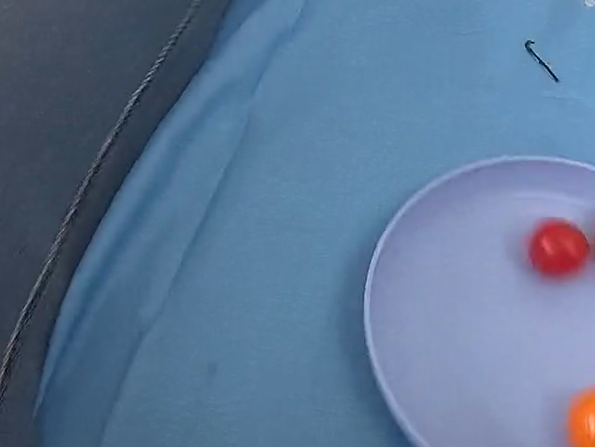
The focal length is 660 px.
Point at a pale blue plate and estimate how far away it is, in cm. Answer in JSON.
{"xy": [384, 289], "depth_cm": 30.1}
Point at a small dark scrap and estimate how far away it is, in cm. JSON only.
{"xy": [534, 54], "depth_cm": 40.9}
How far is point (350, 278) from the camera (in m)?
0.327
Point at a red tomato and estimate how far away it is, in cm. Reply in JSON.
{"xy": [559, 249], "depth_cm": 31.3}
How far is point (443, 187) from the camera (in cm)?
32.4
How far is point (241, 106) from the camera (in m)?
0.381
